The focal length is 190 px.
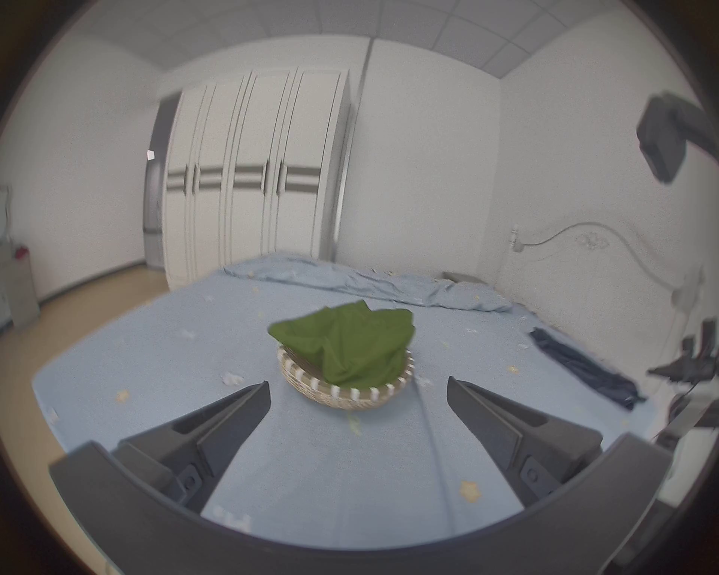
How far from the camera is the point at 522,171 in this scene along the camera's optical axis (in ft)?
3.93

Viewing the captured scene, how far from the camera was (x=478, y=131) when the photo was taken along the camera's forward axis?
1.49 m

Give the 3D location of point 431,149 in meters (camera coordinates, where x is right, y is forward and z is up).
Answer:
(0.719, 1.587, 1.358)

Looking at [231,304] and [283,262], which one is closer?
[231,304]

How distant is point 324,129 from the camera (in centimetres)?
112.7

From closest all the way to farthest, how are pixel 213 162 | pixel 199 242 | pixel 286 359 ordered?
pixel 286 359 → pixel 213 162 → pixel 199 242

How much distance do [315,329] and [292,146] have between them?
54.96 inches

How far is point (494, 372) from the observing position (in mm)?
455

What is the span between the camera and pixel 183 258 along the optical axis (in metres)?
1.42

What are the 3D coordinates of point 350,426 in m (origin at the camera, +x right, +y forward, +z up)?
(-0.013, 0.283, -0.233)

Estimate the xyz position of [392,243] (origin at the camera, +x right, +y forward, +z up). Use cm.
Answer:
(33.5, 188.0, 43.5)

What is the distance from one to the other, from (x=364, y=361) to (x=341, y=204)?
5.600 feet

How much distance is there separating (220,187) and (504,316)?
2.15 m

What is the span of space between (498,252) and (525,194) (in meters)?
0.57

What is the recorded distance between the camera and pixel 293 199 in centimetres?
128.6

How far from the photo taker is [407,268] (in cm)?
193.9

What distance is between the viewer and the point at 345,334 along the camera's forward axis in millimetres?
452

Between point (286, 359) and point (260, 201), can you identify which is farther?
point (260, 201)

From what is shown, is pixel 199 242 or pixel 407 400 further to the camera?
pixel 199 242

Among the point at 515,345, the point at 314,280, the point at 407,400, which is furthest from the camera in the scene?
the point at 314,280

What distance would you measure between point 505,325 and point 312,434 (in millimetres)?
931

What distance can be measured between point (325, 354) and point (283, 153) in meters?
1.46

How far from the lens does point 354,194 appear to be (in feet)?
5.72
